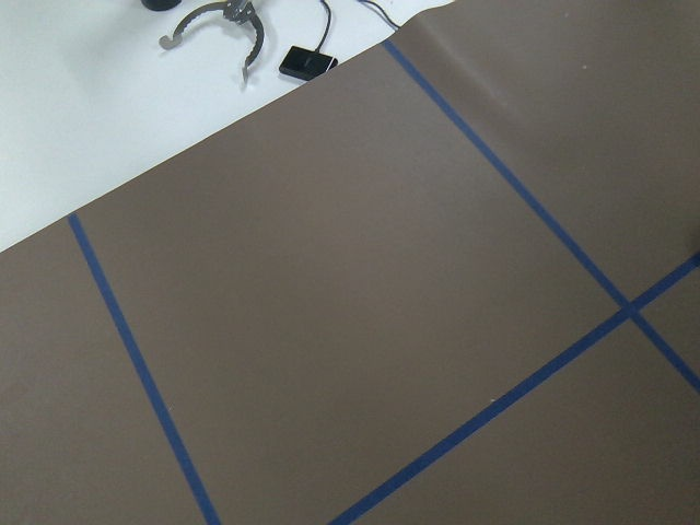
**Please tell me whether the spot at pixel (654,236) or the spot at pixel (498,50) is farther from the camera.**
The spot at pixel (498,50).

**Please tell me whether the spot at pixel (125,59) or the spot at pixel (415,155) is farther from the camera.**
The spot at pixel (125,59).

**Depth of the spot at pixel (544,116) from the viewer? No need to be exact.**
55 cm.

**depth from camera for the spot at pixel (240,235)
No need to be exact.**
52 cm.

